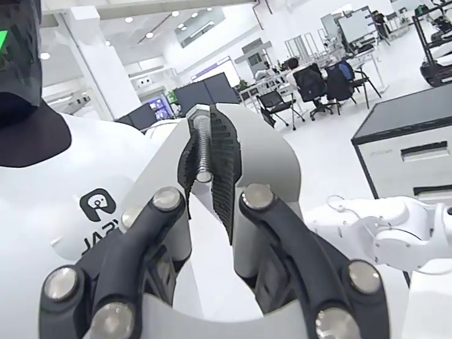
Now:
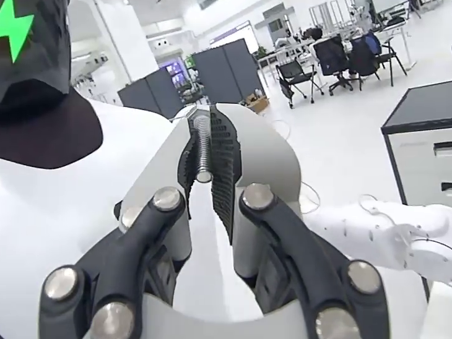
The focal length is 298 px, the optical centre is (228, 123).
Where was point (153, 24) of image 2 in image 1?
[135, 63]
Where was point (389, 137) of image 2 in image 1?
[359, 147]
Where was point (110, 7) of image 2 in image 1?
[92, 49]
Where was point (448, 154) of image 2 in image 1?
[415, 159]
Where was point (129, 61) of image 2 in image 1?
[112, 100]
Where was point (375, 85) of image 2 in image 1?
[352, 109]
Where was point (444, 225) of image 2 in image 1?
[403, 213]
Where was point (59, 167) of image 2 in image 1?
[29, 166]
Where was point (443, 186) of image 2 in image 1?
[415, 191]
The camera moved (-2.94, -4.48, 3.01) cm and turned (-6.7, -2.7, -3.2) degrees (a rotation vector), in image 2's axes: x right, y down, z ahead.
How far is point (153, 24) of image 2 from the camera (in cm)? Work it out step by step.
Match in image 1: (135, 63)
Lens distortion: small
Without the rotation = (135, 63) rotated by (6.7, 2.7, 3.2) degrees = (152, 22)
Shift in y = 22 - 24 = -2 px, too small to triangulate
Depth by eye ≈ 601.2 cm
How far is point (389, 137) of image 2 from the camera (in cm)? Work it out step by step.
Match in image 1: (359, 147)
Lens distortion: too large to triangulate
Depth by eye ≈ 79.3 cm
